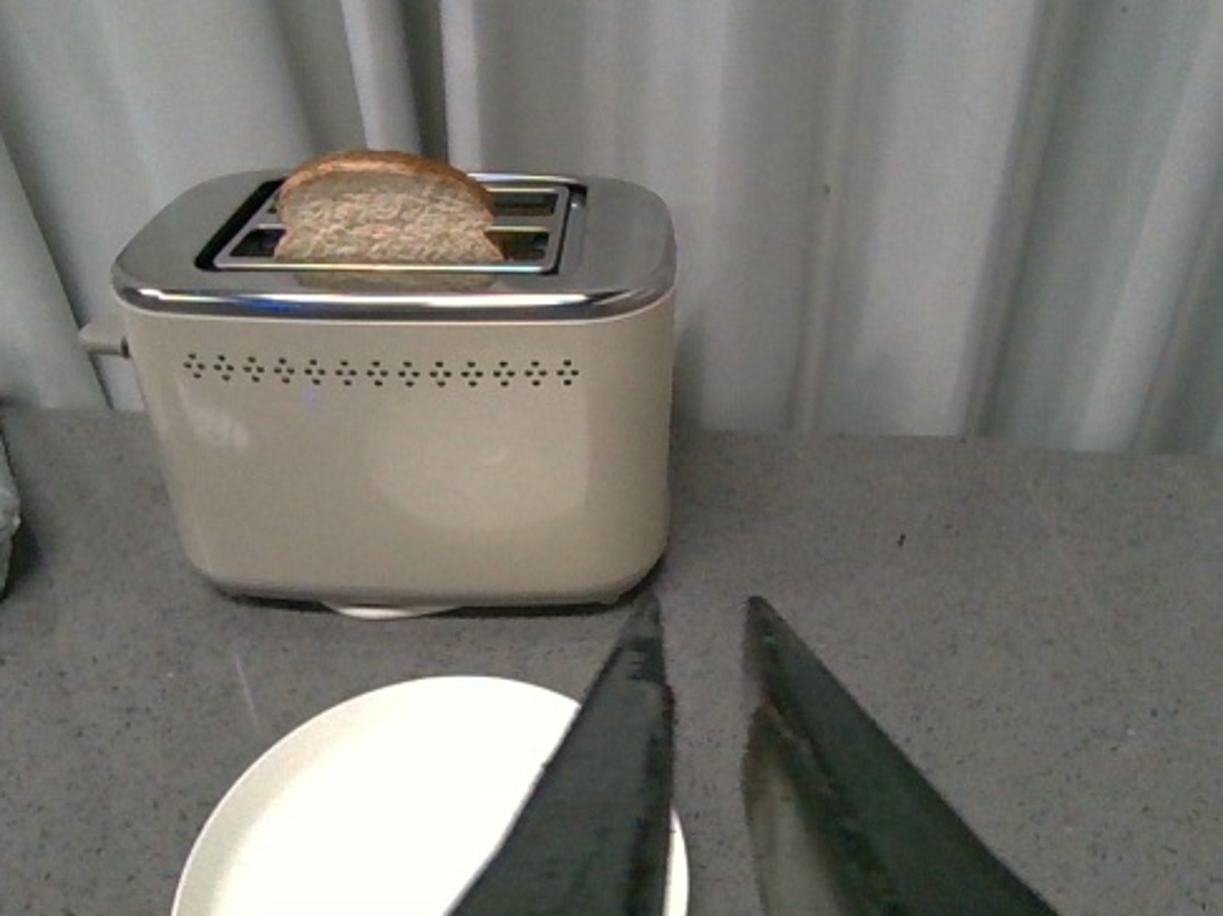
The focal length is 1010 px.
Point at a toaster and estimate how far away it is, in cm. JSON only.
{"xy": [398, 413], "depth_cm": 43.7}
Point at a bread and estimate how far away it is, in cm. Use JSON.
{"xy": [386, 210], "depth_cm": 42.8}
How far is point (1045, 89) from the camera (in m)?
0.56
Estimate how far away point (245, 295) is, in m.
0.41
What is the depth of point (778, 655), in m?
0.09
